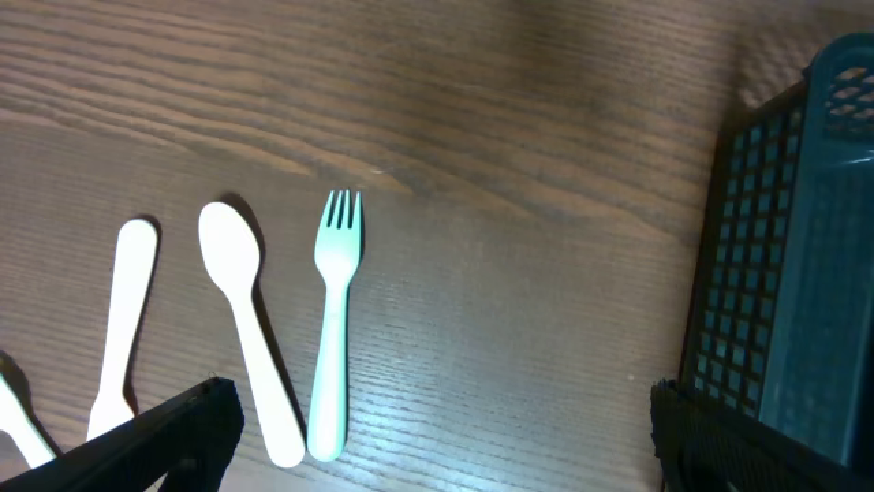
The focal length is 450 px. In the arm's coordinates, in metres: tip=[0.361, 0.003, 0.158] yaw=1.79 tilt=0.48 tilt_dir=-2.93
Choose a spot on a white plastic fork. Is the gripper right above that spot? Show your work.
White plastic fork: at (337, 239)
Going straight down, the gripper lands at: (438, 311)
Offset right in the picture ≈ -0.058 m
Offset up in the picture ≈ 0.043 m
Picture right, in the arm's axes = (cos(yaw), sin(yaw)) = (cos(1.79), sin(1.79)) = (-0.217, 0.976)
Picture up, in the arm's axes = (-sin(yaw), cos(yaw)) = (-0.976, -0.217)
Move = offset right · picture right + offset up · picture up = -0.058 · (-0.217, 0.976) + 0.043 · (-0.976, -0.217) = (-0.029, -0.066) m
New position = tip + move = (0.361, 0.003) + (-0.029, -0.066) = (0.332, -0.063) m
Length of the move = √((-0.029)² + (-0.066)²) = 0.072 m
Lined up (within 0.02 m)? 0.072 ≥ 0.02, so no
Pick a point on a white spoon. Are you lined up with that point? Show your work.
White spoon: at (228, 245)
Going straight down, the gripper lands at: (438, 311)
Offset right in the picture ≈ -0.123 m
Offset up in the picture ≈ 0.039 m
Picture right, in the arm's axes = (cos(yaw), sin(yaw)) = (cos(1.79), sin(1.79)) = (-0.217, 0.976)
Picture up, in the arm's axes = (-sin(yaw), cos(yaw)) = (-0.976, -0.217)
Move = offset right · picture right + offset up · picture up = -0.123 · (-0.217, 0.976) + 0.039 · (-0.976, -0.217) = (-0.011, -0.129) m
New position = tip + move = (0.361, 0.003) + (-0.011, -0.129) = (0.350, -0.126) m
Length of the move = √((-0.011)² + (-0.129)²) = 0.129 m
Lined up (within 0.02 m)? 0.129 ≥ 0.02, so no
